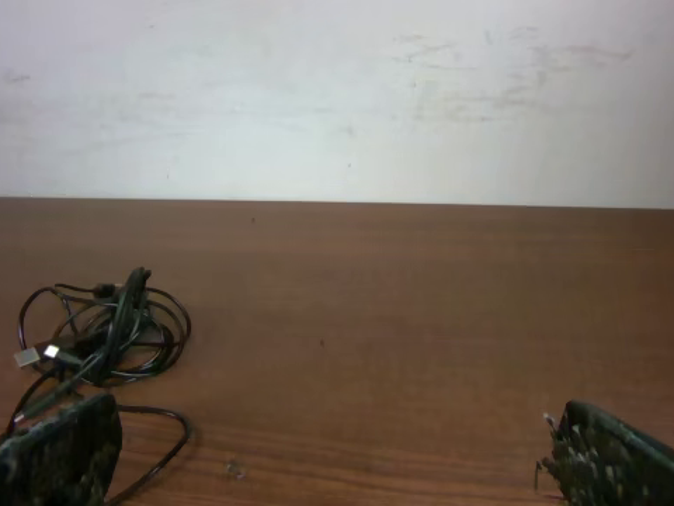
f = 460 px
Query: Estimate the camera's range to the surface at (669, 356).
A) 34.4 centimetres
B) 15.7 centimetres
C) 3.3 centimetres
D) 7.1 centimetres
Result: A
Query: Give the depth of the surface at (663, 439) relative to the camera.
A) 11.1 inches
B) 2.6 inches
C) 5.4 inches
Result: A
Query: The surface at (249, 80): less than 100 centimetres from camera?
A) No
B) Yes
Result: B
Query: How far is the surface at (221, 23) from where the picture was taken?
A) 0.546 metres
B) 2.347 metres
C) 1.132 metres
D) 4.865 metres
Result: A
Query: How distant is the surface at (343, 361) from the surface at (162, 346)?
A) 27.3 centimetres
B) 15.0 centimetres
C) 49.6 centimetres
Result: B
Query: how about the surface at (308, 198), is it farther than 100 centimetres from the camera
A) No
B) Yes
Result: A
